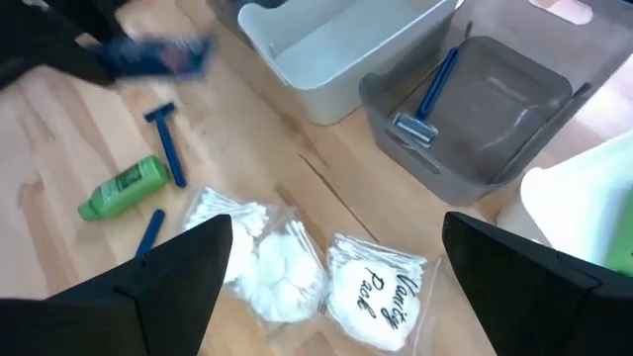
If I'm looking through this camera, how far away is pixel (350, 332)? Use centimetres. Approx. 24.7 centimeters.
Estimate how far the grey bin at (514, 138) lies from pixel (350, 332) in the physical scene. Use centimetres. Approx. 23.3 centimeters.
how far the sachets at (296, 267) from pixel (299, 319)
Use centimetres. Approx. 4.5 centimeters.
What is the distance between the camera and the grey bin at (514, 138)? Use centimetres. Approx. 30.5 centimeters.
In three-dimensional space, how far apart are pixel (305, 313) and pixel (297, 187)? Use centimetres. Approx. 12.1 centimeters.
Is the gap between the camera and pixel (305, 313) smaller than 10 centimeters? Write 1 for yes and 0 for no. 0
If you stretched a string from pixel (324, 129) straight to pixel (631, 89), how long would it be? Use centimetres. Approx. 29.5 centimeters.
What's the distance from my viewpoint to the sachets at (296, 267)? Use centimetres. Approx. 27.8 centimeters.
